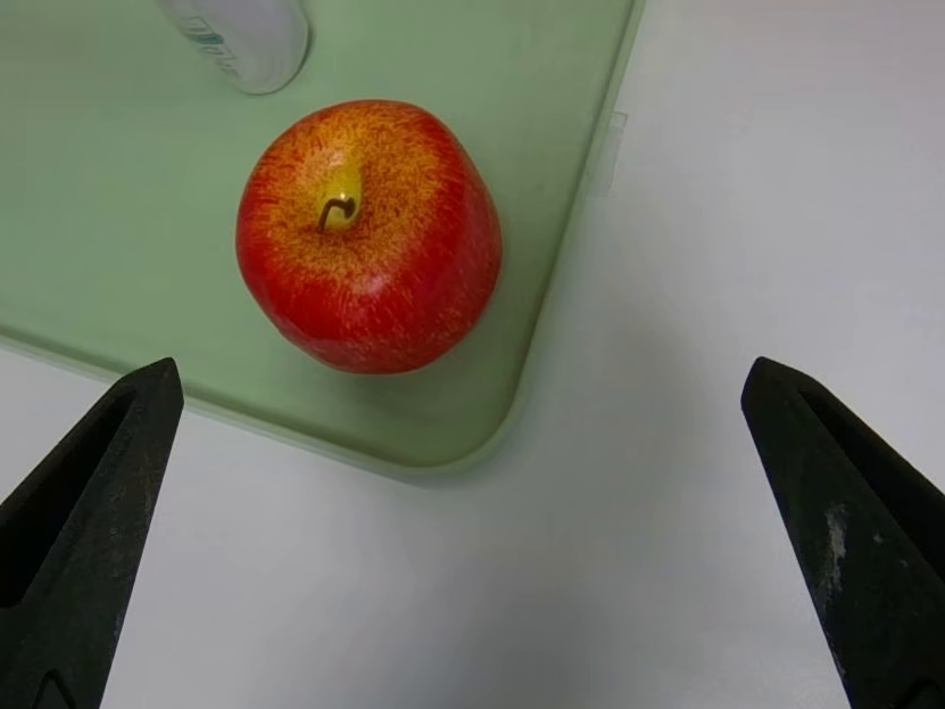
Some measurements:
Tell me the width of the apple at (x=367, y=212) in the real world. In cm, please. 7.0
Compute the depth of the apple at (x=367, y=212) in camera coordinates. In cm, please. 20.0
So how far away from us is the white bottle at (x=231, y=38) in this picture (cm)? 26.8
